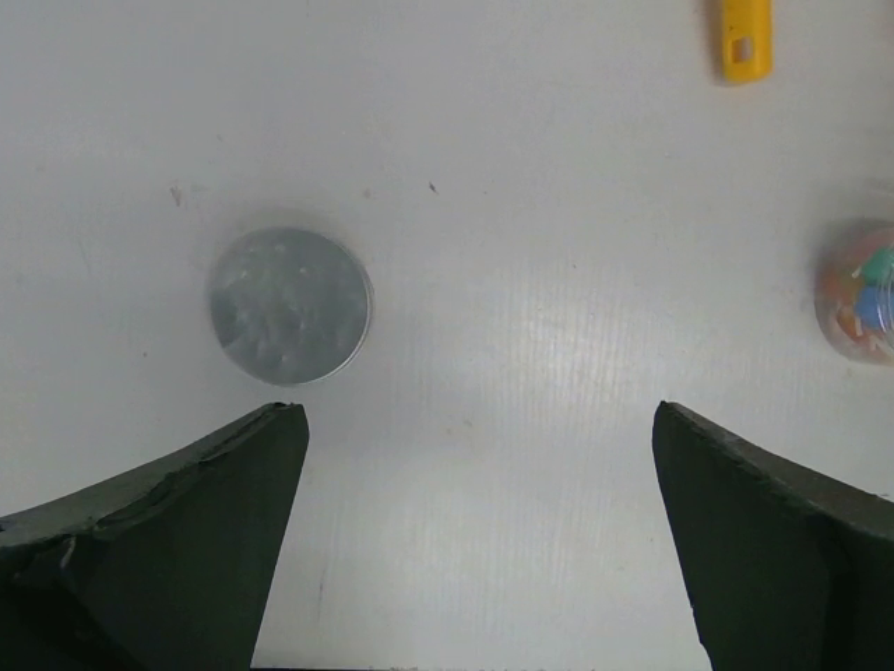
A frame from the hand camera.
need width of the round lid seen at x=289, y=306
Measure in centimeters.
Best guess: 8.5cm.
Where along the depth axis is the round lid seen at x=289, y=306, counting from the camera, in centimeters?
Close to 32.2cm.
